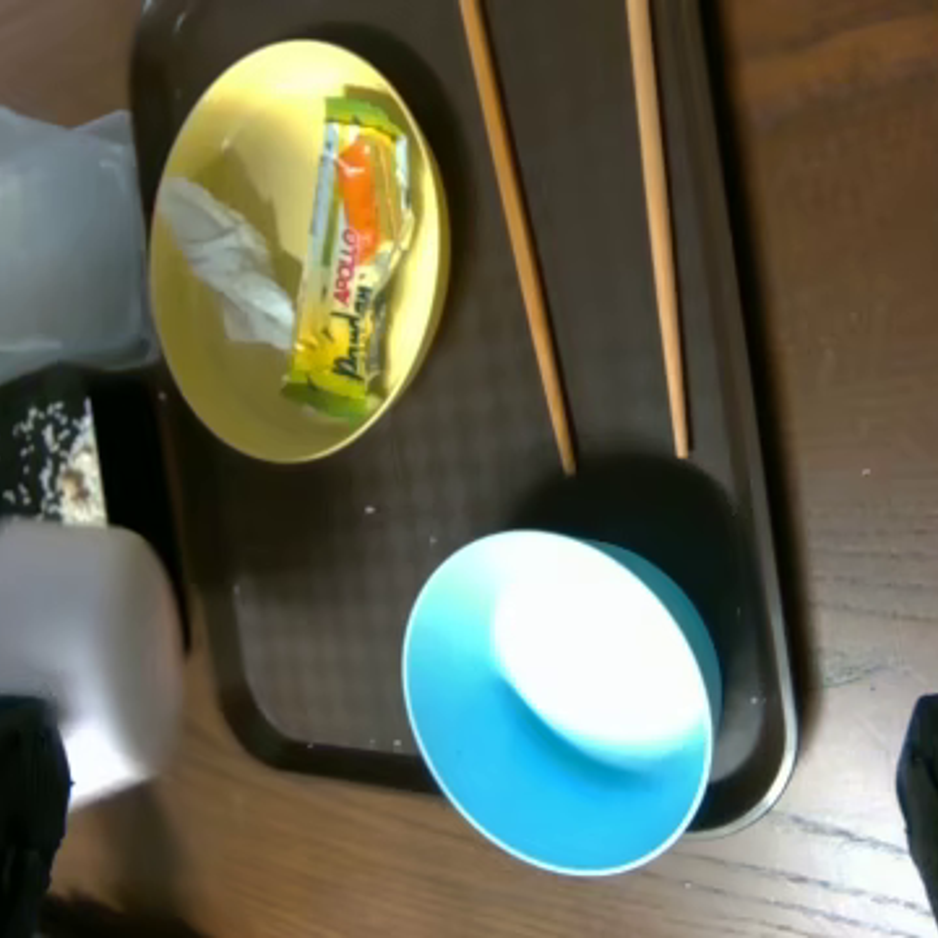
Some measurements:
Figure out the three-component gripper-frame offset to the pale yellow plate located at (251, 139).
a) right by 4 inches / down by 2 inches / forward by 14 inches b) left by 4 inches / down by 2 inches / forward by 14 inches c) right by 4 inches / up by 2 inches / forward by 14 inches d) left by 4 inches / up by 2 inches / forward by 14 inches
d

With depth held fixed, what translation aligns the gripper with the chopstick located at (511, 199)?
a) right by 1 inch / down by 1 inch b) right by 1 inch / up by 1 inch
b

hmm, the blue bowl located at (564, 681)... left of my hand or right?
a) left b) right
b

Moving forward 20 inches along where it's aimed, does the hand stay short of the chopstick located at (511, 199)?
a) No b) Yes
a

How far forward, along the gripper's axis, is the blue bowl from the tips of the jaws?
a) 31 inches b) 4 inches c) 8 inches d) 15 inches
c

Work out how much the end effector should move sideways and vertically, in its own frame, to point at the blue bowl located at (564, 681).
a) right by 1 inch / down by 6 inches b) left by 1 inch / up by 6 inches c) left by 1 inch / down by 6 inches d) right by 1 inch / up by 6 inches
a

